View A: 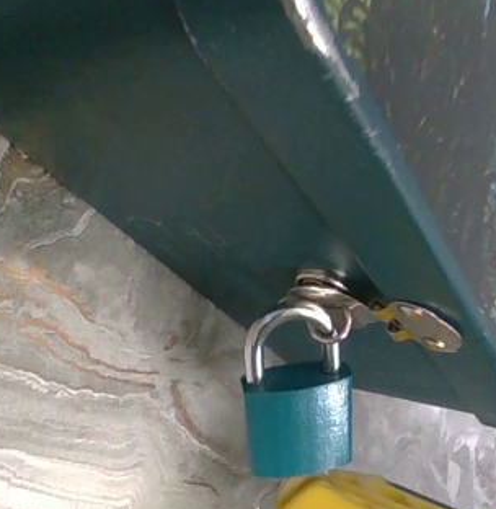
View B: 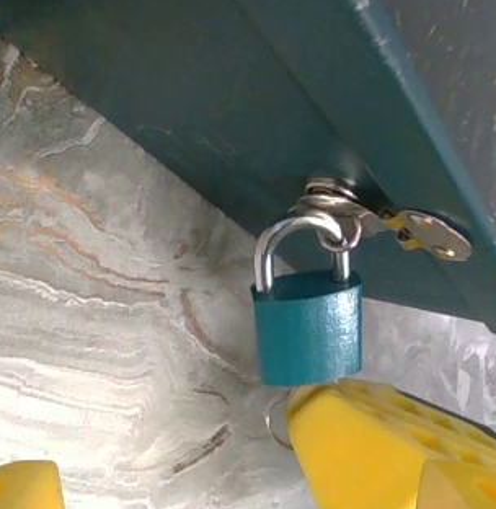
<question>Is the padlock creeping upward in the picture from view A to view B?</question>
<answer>yes</answer>
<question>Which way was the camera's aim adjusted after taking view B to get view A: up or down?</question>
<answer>up</answer>
